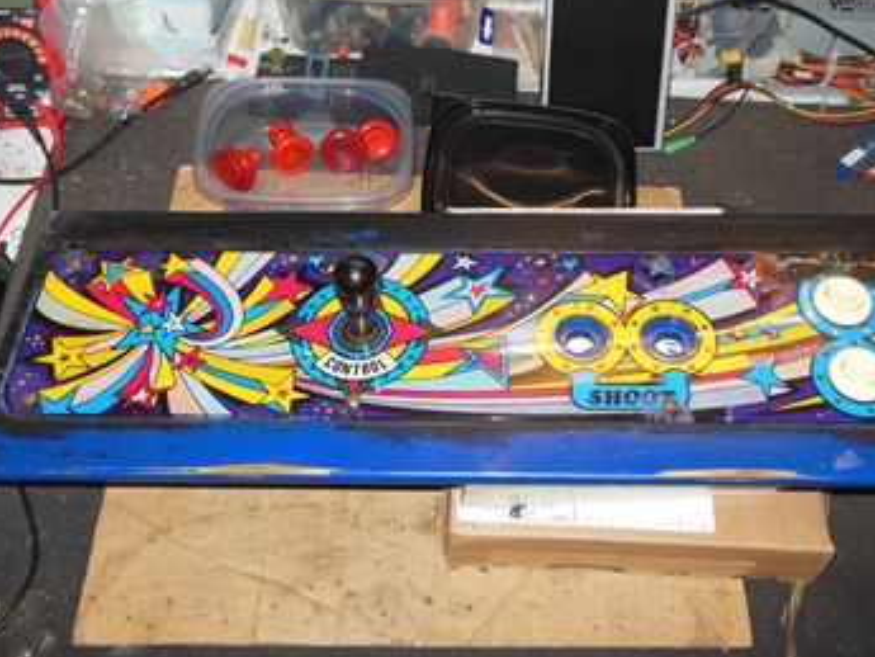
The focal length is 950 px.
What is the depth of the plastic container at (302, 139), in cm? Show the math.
Edge pixels: (193, 142), (414, 146)
Real size ~ 18.6 cm
Size in pixels = sqrt((414 - 193)**2 + (146 - 142)**2) = 221 px
Depth = focal length * real size / size in pixels = 950 * 18.6 / 221 = 80.0 cm
